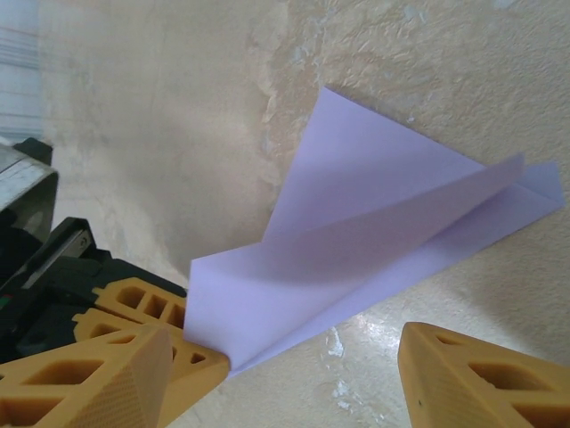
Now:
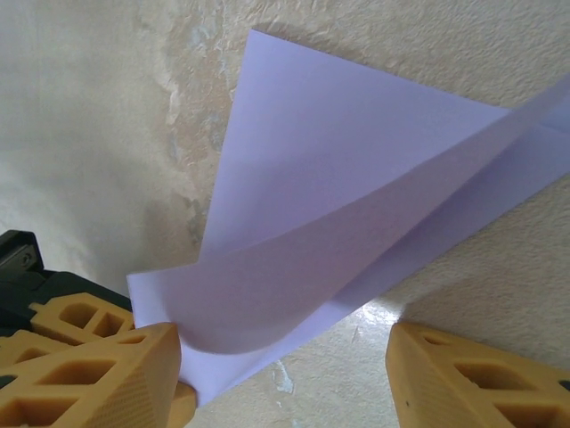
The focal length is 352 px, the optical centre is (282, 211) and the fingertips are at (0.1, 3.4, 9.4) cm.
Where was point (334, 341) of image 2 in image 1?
[385, 309]
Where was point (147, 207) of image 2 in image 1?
[234, 190]
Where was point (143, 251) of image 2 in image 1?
[224, 229]
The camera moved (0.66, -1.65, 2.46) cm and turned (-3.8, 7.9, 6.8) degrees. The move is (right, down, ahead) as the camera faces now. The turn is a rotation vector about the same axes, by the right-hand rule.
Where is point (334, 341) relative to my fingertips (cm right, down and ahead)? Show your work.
Match in image 1: (385, 309)
Lens distortion: small
Without the rotation = (385, 309) rotated by (3.8, -7.9, -6.8) degrees = (342, 272)
Parallax in y = 272 − 341 = -69 px
Pixels from centre = 272 − 211 = 61 px
Depth = (focal length × move down − pixels from centre × move ahead) ÷ parallax = (352 × (-1.65) − 61 × 2.46) ÷ (-69) = (-580.8 − 150.06) ÷ (-69) = -730.86 ÷ (-69) = 10.6 cm
Right of the camera = (x − centre x) × depth ÷ focal length = (334 − 282) × 10.6 ÷ 352 = 1.6 cm
Down from the camera = (y − centre y) × depth ÷ focal length = (341 − 211) × 10.6 ÷ 352 = 3.9 cm
Offset = (right, down, depth) − fingertips = (1.6, 3.9, 10.6) − (0.1, 3.4, 9.4) = (1.5, 0.5, 1.2) cm
Between the fingers? maybe
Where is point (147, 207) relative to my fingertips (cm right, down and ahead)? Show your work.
Match in image 1: (234, 190)
Lens distortion: small
Without the rotation = (234, 190) rotated by (3.8, -7.9, -6.8) degrees = (179, 174)
Parallax in y = 174 − 207 = -33 px
Pixels from centre = 174 − 211 = -37 px
Depth = (focal length × move down − pixels from centre × move ahead) ÷ parallax = (352 × (-1.65) − (-37) × 2.46) ÷ (-33) = (-580.8 − (-91.02)) ÷ (-33) = -489.78 ÷ (-33) = 14.8 cm
Right of the camera = (x − centre x) × depth ÷ focal length = (147 − 282) × 14.8 ÷ 352 = -5.7 cm
Down from the camera = (y − centre y) × depth ÷ focal length = (207 − 211) × 14.8 ÷ 352 = -0.2 cm
Offset = (right, down, depth) − fingertips = (-5.7, -0.2, 14.8) − (0.1, 3.4, 9.4) = (-5.8, -3.6, 5.4) cm
Between the fingers? no
